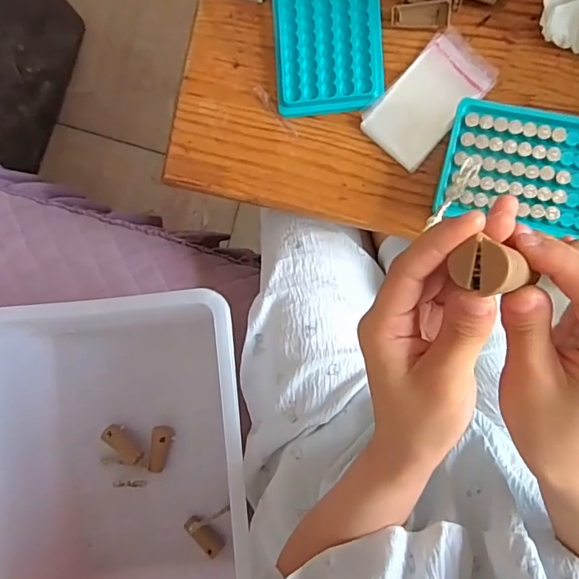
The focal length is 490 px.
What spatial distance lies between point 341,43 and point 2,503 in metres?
0.541

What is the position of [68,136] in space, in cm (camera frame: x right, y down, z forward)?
(-46.6, -31.7, 112.0)

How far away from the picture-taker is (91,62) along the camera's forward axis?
111.0 cm

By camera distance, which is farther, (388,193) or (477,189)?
(388,193)

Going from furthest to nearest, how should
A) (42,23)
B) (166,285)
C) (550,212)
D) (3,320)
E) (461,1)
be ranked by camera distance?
(42,23) > (166,285) > (3,320) > (461,1) > (550,212)

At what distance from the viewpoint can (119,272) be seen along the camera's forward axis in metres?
0.608

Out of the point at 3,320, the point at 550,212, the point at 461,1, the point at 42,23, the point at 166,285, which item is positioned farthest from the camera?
the point at 42,23

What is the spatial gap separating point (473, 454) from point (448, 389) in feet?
0.603

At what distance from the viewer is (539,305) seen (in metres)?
0.198

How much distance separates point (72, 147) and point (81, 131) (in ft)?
0.128

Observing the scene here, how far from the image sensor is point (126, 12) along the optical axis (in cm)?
110.3

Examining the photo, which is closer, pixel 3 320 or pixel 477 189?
pixel 477 189

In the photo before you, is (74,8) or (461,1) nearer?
(461,1)

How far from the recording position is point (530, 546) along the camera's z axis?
0.263 metres

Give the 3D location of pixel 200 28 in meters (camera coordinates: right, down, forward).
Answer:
(-0.081, -0.240, 0.494)

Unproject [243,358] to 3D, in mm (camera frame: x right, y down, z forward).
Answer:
(-49, 78, 540)

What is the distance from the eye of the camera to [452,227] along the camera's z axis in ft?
0.619

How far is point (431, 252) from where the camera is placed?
19.4cm

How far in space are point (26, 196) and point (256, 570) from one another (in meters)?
0.530

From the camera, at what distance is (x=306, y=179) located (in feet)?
1.548

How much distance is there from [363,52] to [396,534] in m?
0.393

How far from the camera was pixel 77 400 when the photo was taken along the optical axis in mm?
572

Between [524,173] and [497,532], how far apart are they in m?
0.277
